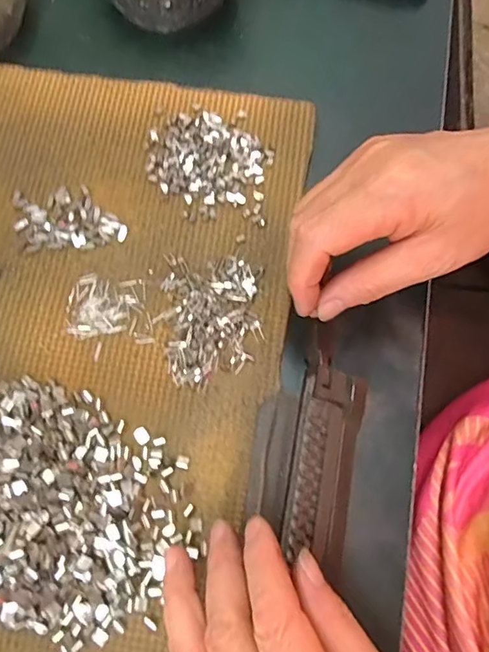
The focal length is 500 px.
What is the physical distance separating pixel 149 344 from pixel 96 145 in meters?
0.147

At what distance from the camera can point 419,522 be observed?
338 mm

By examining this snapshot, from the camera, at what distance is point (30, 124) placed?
13.30 inches

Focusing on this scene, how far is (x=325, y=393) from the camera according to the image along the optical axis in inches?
10.88

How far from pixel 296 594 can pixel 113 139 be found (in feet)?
0.966

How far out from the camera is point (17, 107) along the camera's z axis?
0.342 meters

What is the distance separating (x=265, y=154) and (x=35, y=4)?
0.731ft

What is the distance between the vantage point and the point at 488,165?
219 mm

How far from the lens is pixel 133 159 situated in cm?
33.2

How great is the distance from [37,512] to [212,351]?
0.125 m

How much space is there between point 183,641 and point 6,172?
294mm

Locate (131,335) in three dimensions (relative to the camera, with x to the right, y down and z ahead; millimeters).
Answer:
(-69, 6, 295)

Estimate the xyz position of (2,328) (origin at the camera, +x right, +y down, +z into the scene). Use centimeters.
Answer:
(-14.7, 0.2, 29.4)

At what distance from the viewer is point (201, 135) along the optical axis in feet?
1.095

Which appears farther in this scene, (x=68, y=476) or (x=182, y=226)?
(x=182, y=226)

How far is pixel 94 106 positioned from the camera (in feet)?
1.134

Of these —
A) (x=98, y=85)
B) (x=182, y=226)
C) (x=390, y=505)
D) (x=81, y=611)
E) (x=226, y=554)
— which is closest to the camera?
(x=226, y=554)

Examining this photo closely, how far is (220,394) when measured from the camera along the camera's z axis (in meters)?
0.286

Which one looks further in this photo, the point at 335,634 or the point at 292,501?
the point at 292,501

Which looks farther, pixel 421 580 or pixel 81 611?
pixel 421 580

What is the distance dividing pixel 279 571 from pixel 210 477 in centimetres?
8.1

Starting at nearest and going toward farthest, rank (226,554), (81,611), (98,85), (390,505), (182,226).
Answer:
1. (226,554)
2. (81,611)
3. (390,505)
4. (182,226)
5. (98,85)

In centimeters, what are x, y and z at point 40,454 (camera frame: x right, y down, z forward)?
(-10.8, 6.8, 25.6)
